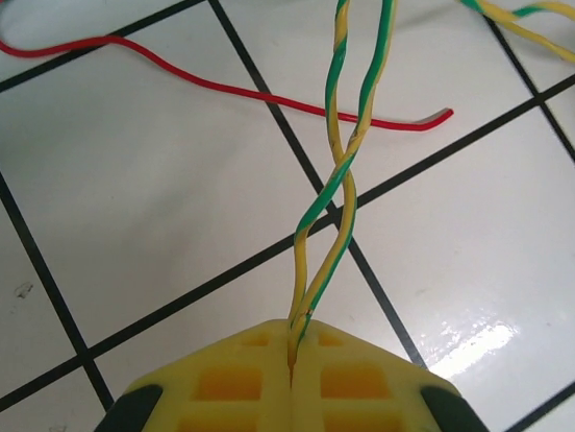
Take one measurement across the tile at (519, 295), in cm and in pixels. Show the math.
Actual span ~ 9.5 cm
Edge pixels: (443, 162), (569, 381)
Span in pixels = sqrt((569 - 443)**2 + (381 - 162)**2) = 253 px
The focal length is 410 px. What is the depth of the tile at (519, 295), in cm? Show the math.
Distance = focal length * actual span / span in pixels = 410 * 9.5 / 253 = 15.4 cm
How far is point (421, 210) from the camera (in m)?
0.158
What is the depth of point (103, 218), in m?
0.146
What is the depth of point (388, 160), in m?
0.159
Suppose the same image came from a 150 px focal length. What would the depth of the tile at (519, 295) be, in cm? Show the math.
Distance = focal length * actual span / span in pixels = 150 * 9.5 / 253 = 5.6 cm
